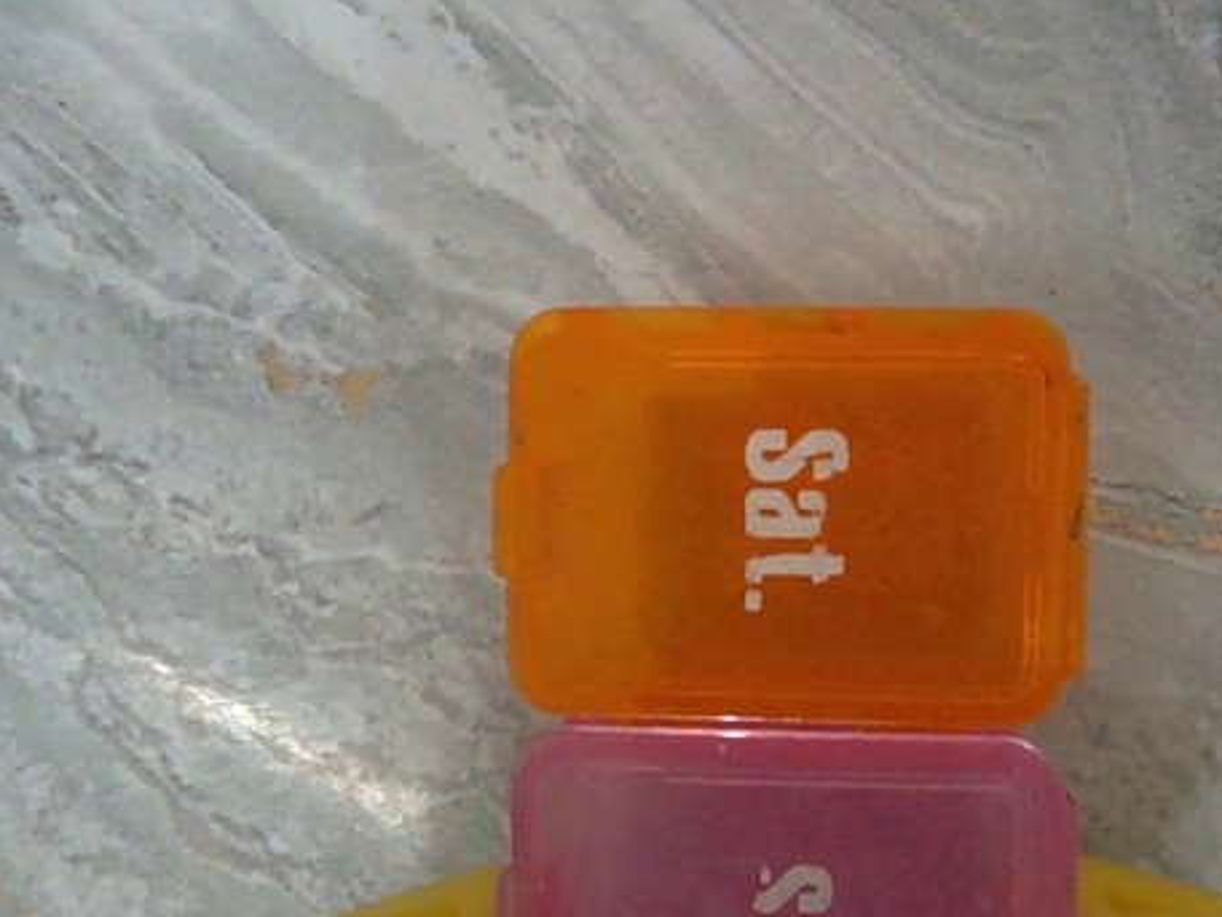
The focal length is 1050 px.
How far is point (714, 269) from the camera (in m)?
0.094
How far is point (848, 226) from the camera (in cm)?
9.3
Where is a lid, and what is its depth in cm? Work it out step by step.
Pixel: (770, 510)
Edge pixels: (497, 518), (1081, 518)
Apparent size = 1081 − 497 = 584 px
Actual size ≈ 4.1 cm
Distance = focal length × actual size ÷ apparent size = 1050 × 4.1 ÷ 584 = 7.4 cm
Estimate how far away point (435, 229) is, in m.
0.096
